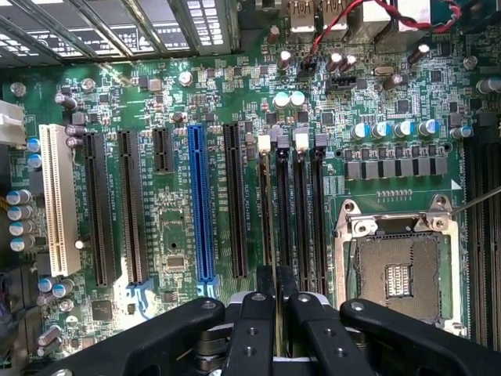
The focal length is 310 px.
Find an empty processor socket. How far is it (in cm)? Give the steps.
Position in the image: (398, 265)
Edge pixels: (358, 278), (437, 278)
Span in pixels = 437 − 358 = 79 px
Actual span ≈ 4.9 cm
Distance from the camera = focal length × actual span ÷ span in pixels = 310 × 4.9 ÷ 79 = 19.2 cm
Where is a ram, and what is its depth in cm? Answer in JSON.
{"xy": [273, 235], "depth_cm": 18.6}
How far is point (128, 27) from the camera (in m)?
0.18
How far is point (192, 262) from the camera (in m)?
0.19
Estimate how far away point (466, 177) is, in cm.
18.6
